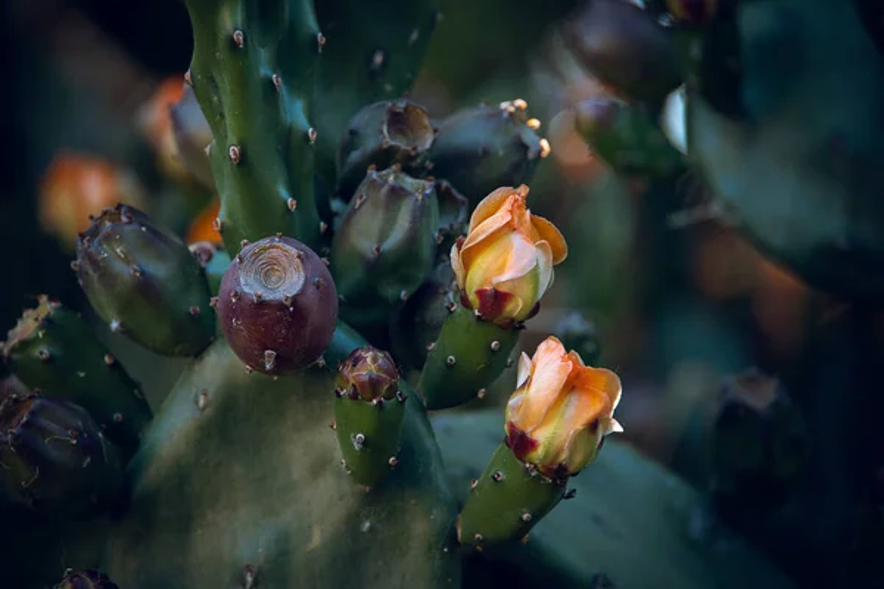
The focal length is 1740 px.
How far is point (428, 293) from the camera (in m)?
0.66
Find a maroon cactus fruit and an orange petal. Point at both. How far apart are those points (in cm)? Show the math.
Maroon cactus fruit: at (277, 305), depth: about 58.1 cm
Orange petal: at (494, 203), depth: about 58.8 cm
Offset in the image plane: about 8.0 cm
Depth offset = 58.8 - 58.1 = 0.7 cm
Total distance = sqrt(offset in the image plane^2 + depth offset^2) = sqrt(8.0^2 + 0.7^2) = 8.0 cm
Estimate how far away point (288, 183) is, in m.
0.64
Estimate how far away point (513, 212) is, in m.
0.58
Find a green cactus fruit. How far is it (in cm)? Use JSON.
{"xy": [756, 448], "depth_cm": 77.1}
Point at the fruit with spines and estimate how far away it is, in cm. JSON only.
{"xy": [385, 245], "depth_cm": 63.3}
